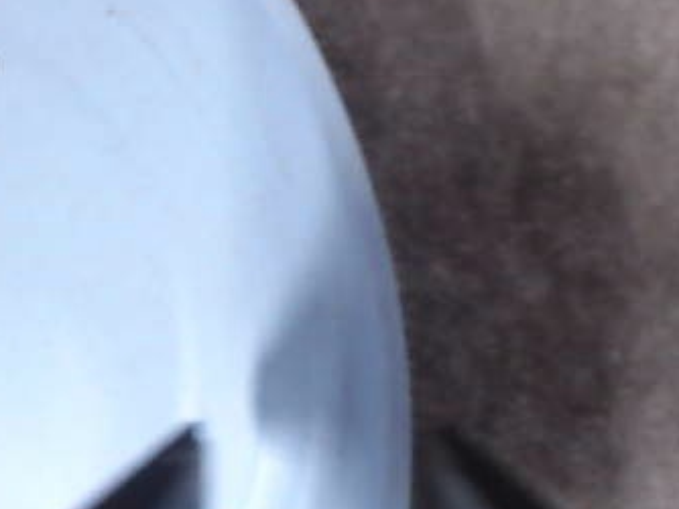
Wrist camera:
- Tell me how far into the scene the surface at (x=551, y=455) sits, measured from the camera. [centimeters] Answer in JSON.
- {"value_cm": 13.0}
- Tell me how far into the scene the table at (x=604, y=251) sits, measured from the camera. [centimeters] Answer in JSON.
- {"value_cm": 12.3}
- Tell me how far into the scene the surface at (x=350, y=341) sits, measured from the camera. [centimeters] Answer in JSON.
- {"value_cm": 13.3}
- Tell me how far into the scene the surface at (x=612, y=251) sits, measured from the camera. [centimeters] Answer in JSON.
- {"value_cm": 12.3}
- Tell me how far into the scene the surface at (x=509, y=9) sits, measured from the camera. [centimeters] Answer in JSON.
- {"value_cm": 12.3}
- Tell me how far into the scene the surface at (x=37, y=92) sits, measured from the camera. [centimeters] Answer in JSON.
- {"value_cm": 14.1}
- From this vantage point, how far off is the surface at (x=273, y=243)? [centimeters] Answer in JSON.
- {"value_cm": 13.4}
